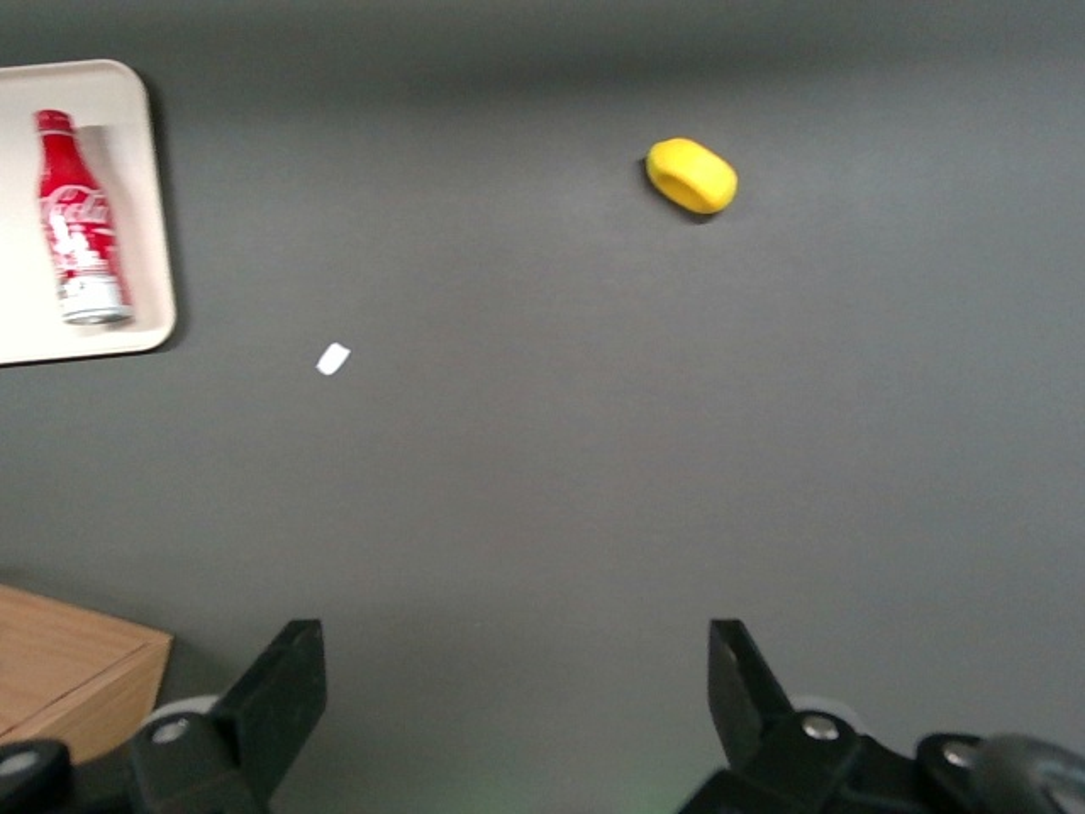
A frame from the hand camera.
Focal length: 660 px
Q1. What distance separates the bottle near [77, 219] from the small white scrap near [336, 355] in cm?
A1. 24.8cm

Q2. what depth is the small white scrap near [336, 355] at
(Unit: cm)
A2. 62.3cm

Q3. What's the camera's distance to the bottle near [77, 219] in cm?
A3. 57.0cm

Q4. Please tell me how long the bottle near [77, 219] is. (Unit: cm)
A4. 19.0cm

